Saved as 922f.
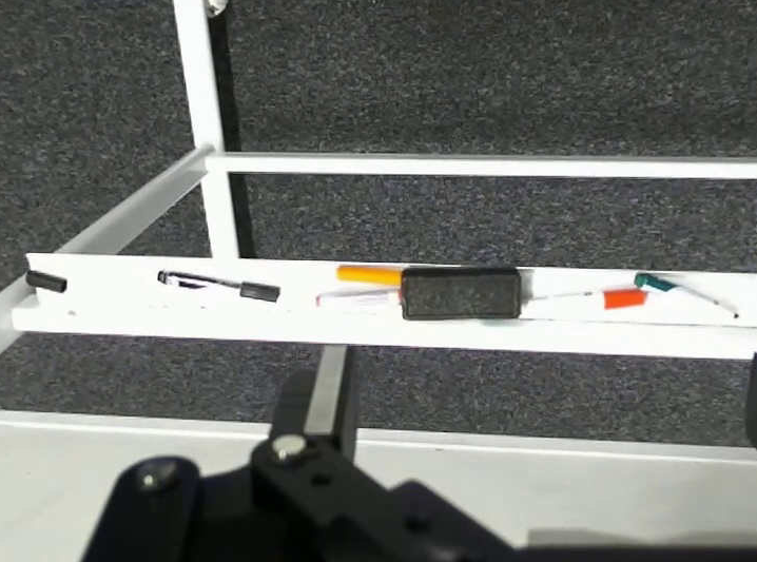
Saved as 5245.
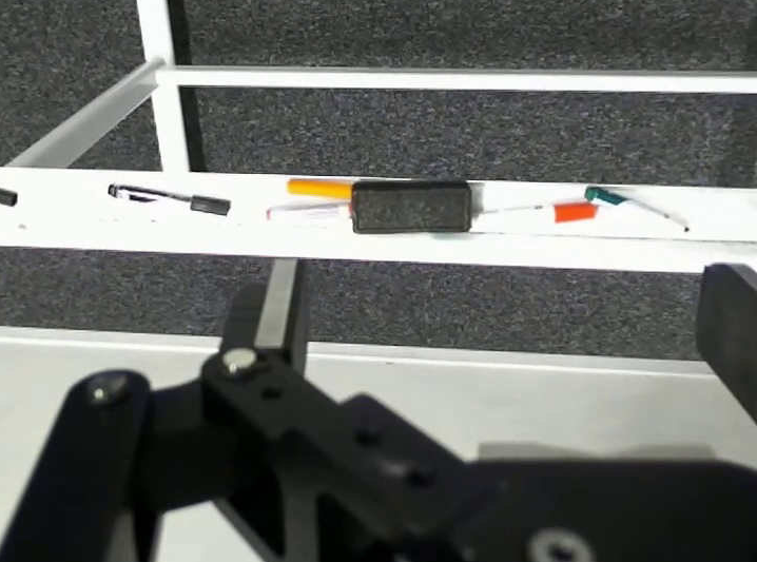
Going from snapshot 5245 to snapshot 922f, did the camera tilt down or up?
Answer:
up
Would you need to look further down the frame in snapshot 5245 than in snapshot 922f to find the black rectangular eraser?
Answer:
no
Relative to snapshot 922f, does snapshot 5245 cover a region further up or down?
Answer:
down
